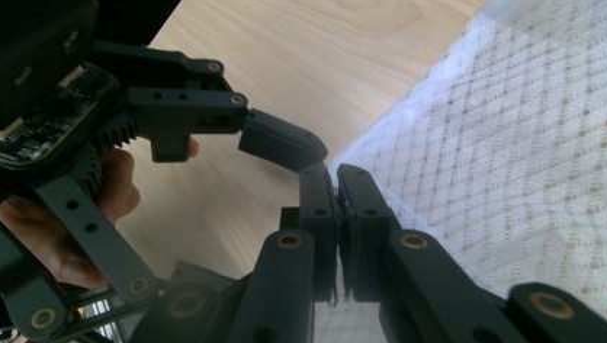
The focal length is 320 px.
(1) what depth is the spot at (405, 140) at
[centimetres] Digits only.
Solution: 15.4
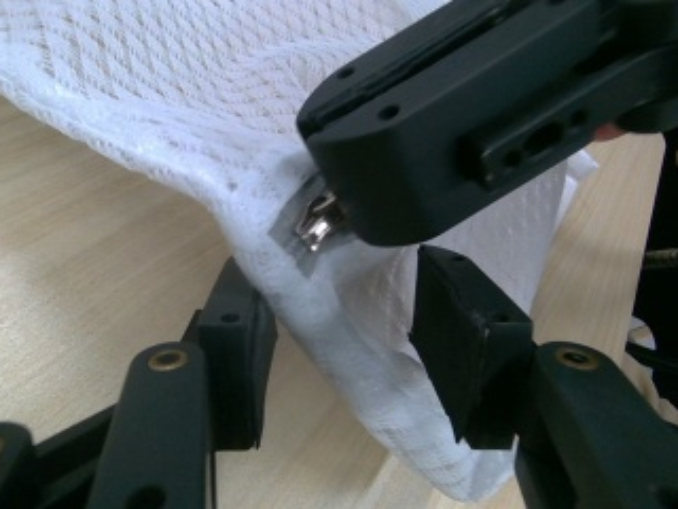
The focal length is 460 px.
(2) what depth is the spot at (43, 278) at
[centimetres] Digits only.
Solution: 10.2
